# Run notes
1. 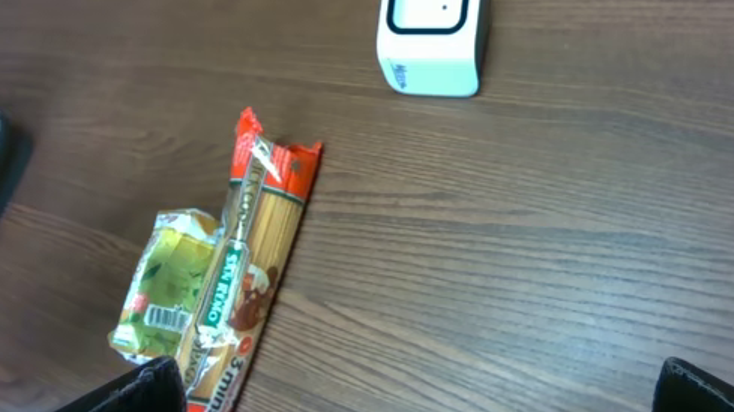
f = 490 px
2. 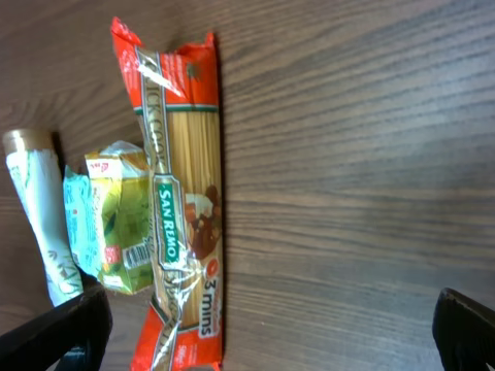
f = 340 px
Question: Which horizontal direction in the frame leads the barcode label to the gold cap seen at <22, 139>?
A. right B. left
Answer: B

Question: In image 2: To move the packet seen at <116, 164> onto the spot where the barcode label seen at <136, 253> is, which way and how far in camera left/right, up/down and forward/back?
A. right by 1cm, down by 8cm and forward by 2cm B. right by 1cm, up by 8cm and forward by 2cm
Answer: A

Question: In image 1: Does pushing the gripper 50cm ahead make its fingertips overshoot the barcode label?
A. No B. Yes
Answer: B

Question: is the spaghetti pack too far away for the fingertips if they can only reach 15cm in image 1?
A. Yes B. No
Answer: A

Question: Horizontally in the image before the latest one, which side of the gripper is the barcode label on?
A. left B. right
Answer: A

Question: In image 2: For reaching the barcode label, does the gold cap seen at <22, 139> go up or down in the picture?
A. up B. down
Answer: B

